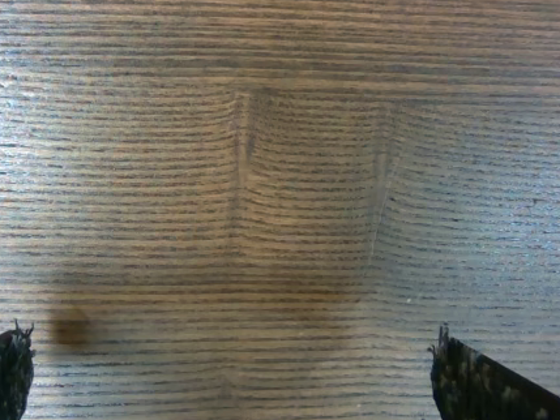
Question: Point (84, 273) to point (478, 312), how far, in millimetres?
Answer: Close to 107 mm.

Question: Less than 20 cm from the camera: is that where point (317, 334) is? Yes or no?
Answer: yes

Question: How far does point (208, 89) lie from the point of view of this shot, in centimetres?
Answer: Depth: 10.1 cm.

